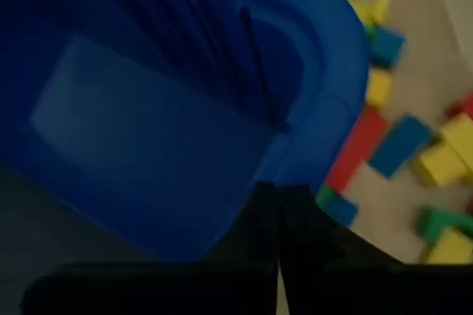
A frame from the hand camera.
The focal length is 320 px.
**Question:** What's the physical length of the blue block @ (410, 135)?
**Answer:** 6.7cm

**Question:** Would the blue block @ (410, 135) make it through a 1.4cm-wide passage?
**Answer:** No

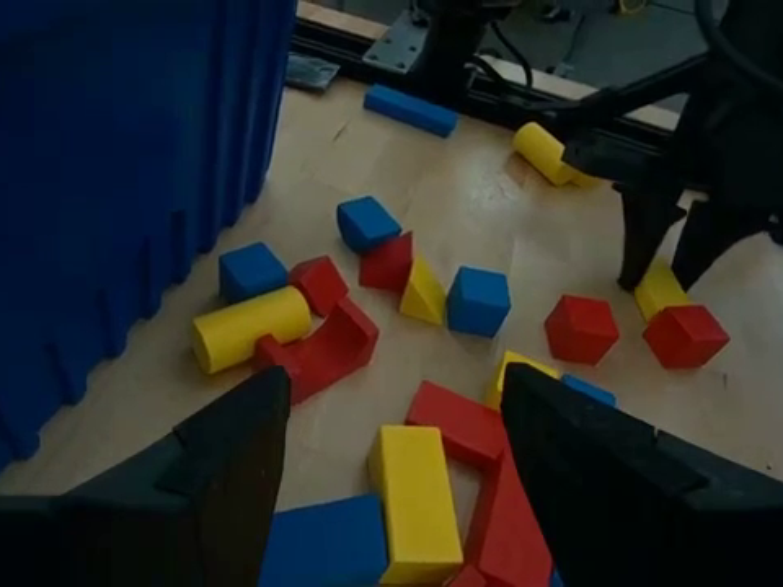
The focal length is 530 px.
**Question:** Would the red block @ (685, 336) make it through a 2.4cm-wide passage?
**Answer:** No

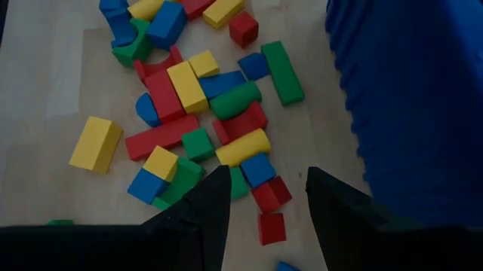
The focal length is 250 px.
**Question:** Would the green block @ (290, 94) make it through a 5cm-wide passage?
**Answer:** Yes

